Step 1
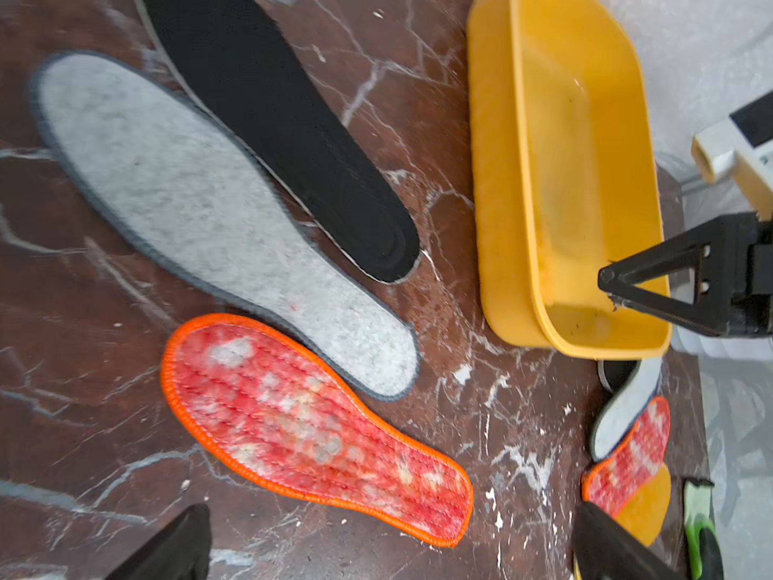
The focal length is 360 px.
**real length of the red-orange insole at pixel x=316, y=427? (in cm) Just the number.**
22.9

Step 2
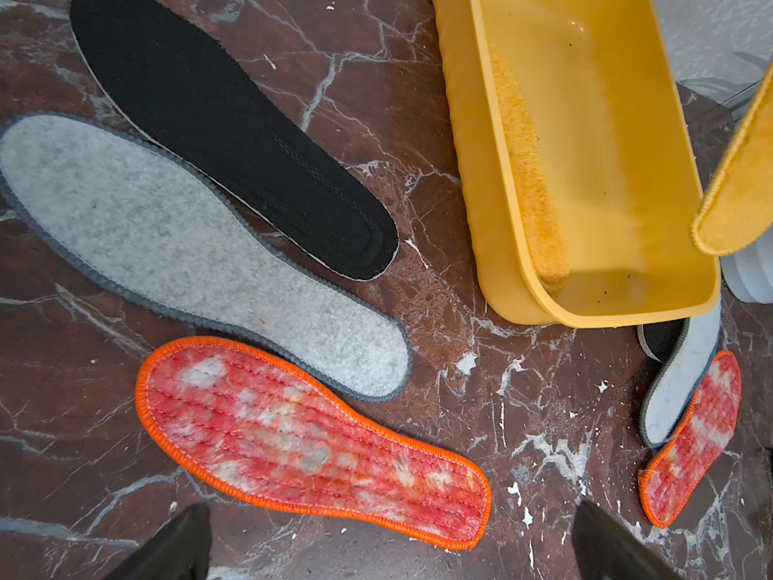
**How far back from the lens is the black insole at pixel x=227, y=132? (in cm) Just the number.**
23.1

